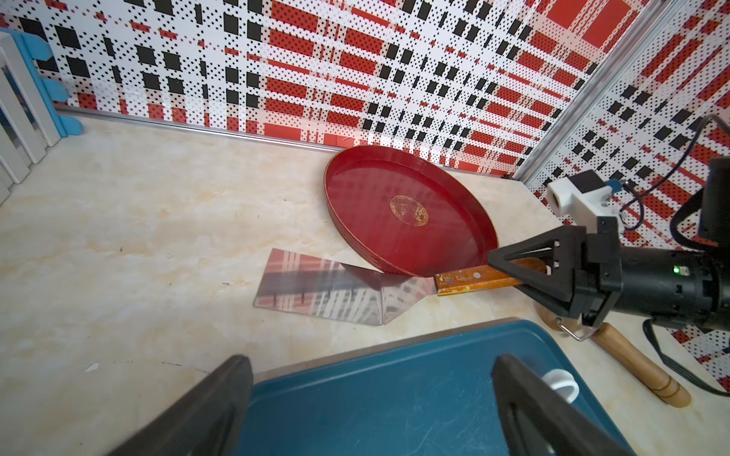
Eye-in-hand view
Question: Can you tell if the spatula handle is more than 0.2 m away from the camera? True or false?
Answer: True

